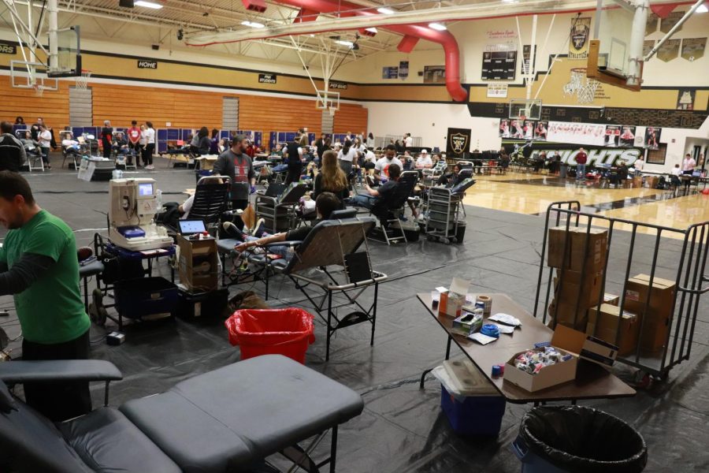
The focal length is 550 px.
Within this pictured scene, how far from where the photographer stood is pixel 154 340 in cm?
421

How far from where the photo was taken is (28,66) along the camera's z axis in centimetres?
1627

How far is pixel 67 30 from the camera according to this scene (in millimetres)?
11227

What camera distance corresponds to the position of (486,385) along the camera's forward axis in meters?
3.12

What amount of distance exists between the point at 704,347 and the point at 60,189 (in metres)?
11.4

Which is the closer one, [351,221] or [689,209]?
[351,221]

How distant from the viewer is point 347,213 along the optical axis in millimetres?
4766

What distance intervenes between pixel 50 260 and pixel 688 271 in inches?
155

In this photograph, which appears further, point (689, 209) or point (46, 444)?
point (689, 209)

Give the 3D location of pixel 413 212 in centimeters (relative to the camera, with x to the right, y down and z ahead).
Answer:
(102, -41, 943)

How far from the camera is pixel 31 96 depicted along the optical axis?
19000 millimetres

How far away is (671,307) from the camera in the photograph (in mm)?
3914

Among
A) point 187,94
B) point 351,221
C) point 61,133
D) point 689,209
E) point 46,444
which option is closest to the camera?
point 46,444

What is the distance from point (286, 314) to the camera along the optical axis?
3.89 meters

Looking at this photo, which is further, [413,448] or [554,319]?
[554,319]

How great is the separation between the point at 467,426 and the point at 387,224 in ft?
17.7

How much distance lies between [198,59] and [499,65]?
42.4 ft

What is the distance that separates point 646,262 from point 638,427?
5215 millimetres

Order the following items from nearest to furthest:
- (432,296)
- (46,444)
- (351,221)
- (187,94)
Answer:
(46,444) → (432,296) → (351,221) → (187,94)

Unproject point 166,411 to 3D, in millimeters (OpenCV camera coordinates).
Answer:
(-693, 644, 2033)

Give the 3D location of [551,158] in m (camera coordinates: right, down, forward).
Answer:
(8.10, -3.18, 22.62)

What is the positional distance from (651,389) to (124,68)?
70.5 ft

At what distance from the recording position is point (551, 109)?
74.2ft
